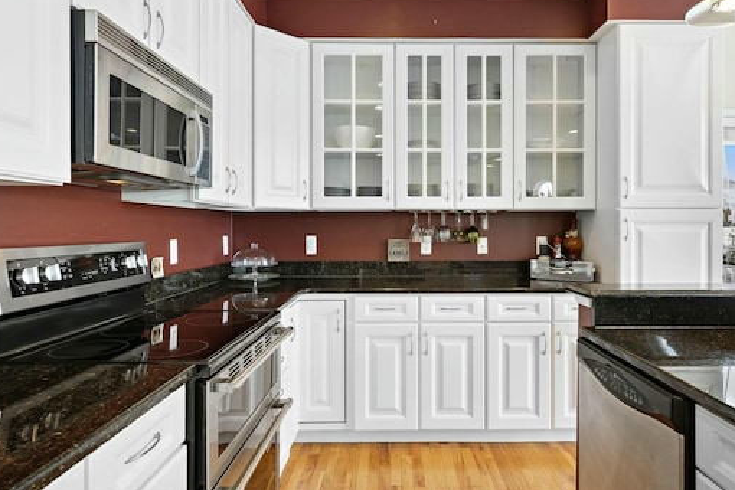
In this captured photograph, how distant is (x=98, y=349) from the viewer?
1.47m

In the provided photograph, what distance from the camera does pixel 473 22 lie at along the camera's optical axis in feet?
10.8

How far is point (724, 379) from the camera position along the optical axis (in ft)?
3.68

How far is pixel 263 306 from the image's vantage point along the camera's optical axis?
7.35ft

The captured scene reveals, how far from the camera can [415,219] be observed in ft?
11.3

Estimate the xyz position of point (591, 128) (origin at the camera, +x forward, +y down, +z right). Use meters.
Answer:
(3.09, -0.72, 1.39)

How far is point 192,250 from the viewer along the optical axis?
2.82 m

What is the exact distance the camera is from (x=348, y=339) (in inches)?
115

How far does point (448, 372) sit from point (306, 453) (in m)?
0.90

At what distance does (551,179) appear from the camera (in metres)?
3.16

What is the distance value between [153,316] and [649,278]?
2546 millimetres

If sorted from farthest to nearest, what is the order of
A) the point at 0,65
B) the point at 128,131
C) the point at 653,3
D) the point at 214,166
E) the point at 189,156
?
the point at 653,3
the point at 214,166
the point at 189,156
the point at 128,131
the point at 0,65

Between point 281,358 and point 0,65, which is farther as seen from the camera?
point 281,358

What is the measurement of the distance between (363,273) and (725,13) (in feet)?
7.84

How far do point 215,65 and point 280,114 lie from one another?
0.75 m

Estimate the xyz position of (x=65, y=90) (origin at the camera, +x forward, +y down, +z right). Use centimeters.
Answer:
(124, -37, -71)

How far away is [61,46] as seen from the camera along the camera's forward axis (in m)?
1.22

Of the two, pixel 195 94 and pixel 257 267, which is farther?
pixel 257 267

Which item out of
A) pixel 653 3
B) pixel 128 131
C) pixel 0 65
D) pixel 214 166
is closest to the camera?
pixel 0 65

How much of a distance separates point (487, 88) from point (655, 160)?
106cm

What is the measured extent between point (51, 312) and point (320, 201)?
6.09ft

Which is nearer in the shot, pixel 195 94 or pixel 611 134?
pixel 195 94

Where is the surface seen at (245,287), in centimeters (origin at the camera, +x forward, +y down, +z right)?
(295, 24, -68)
